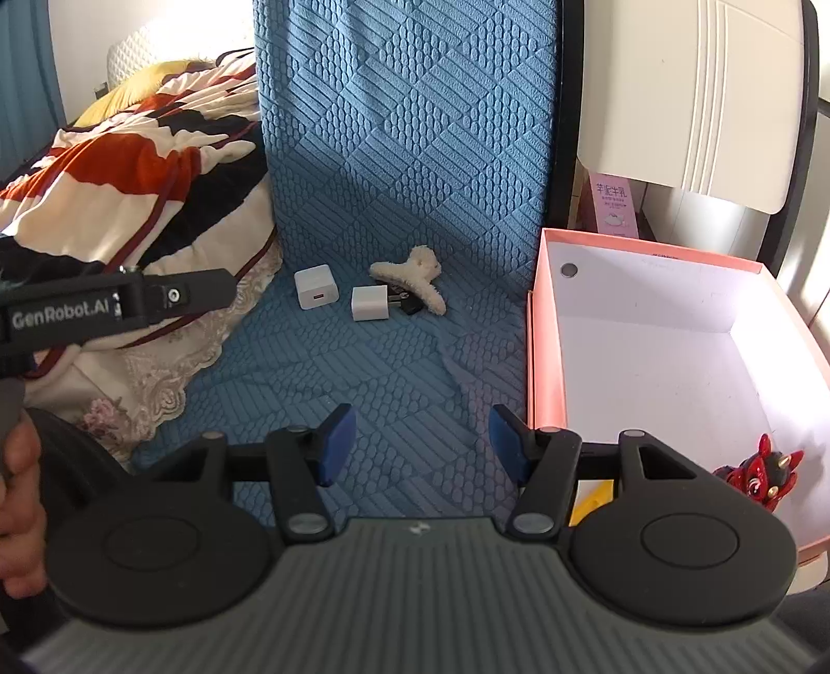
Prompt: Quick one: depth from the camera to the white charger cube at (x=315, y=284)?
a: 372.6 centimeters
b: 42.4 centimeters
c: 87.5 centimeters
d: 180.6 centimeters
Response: b

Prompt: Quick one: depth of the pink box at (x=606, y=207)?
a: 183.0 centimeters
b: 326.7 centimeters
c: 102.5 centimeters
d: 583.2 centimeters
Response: c

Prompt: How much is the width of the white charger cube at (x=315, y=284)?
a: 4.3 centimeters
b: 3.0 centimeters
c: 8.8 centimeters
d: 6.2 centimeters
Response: a

